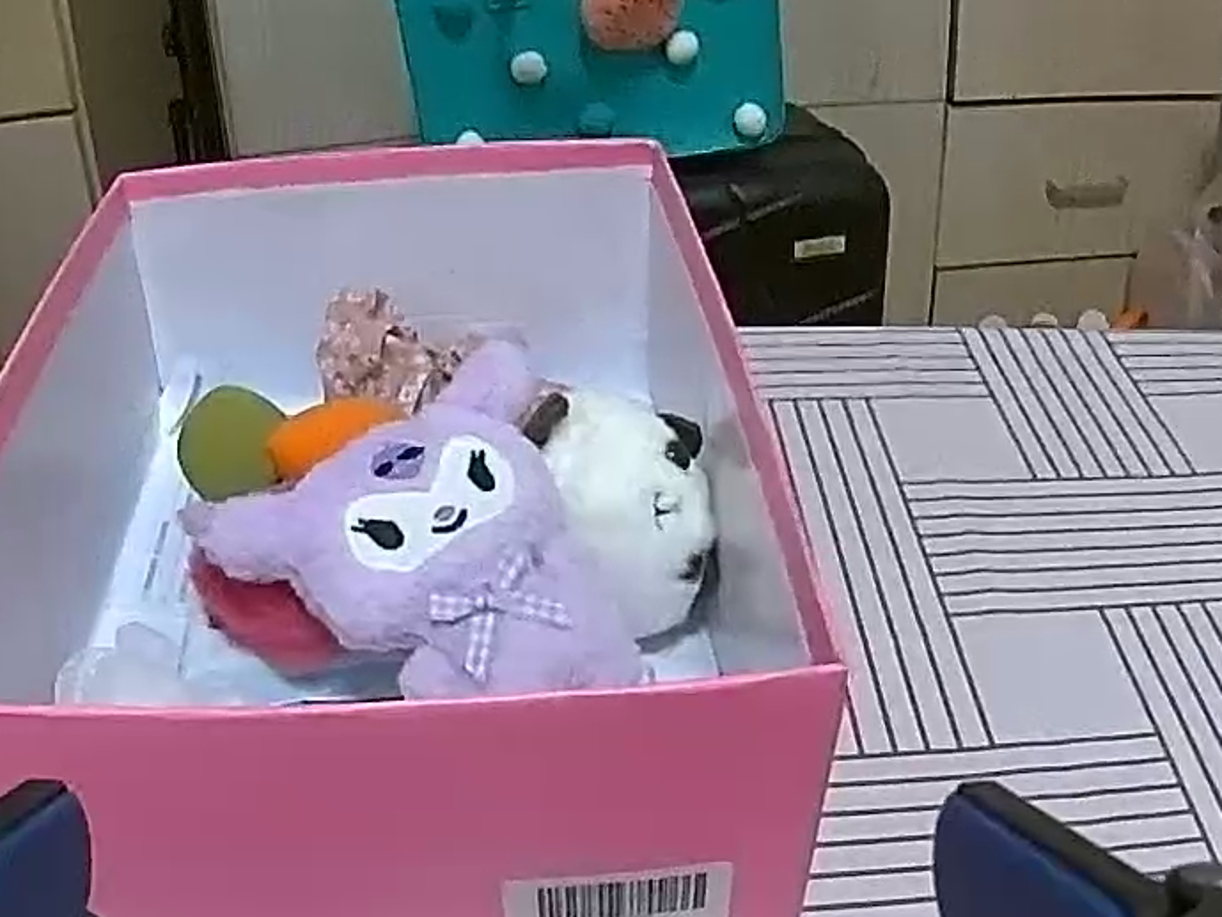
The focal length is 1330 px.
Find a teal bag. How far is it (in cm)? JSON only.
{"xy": [595, 9], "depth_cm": 90.4}
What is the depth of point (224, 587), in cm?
36.9
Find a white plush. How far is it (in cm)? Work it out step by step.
Pixel: (625, 467)
Endpoints: (594, 391), (692, 609)
Size in the image = sqrt((692 - 594)^2 + (609 - 391)^2) = 239 px
Real size ≈ 6.8 cm
Depth = focal length * real size / size in the image = 1330 * 6.8 / 239 = 37.8 cm
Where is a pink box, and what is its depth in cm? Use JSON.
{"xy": [320, 859], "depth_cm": 25.7}
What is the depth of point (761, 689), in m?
0.235
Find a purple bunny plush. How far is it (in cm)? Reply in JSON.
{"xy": [428, 547], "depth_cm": 33.3}
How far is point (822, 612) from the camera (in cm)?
25.1
